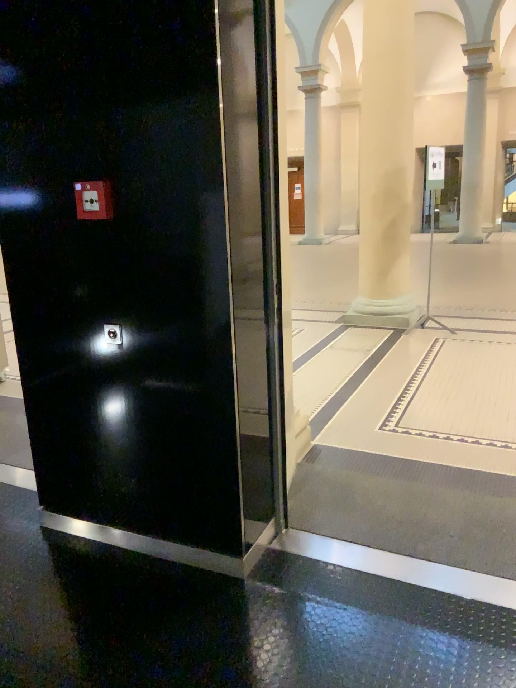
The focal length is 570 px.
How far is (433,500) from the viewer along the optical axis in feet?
9.00

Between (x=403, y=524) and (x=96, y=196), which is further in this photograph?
(x=403, y=524)

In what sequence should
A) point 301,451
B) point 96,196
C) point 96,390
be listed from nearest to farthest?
point 96,196 < point 96,390 < point 301,451

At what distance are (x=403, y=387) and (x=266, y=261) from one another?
7.96 feet

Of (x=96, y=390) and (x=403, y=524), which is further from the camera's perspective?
(x=403, y=524)

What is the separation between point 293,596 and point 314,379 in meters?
2.57

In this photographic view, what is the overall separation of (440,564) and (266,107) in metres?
1.89

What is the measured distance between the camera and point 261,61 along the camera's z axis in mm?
2041

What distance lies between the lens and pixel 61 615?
2.11 m

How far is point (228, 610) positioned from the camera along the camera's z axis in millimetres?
2082

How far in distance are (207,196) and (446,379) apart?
309cm

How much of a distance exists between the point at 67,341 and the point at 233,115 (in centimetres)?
112

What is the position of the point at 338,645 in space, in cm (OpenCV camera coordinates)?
(27, 103, 190)

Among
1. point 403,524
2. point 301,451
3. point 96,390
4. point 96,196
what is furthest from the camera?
point 301,451

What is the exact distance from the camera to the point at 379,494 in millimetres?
2812

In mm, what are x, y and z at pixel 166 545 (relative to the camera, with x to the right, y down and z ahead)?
(-376, 871, 2377)

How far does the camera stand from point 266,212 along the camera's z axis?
2.18m

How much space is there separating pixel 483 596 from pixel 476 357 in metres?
3.06

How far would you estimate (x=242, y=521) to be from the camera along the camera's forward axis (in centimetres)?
232

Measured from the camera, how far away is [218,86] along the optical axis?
6.01 ft

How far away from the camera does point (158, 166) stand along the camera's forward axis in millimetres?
1957

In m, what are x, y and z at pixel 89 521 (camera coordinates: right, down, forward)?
(-0.76, 0.83, 2.56)

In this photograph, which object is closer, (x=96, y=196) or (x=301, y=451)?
(x=96, y=196)
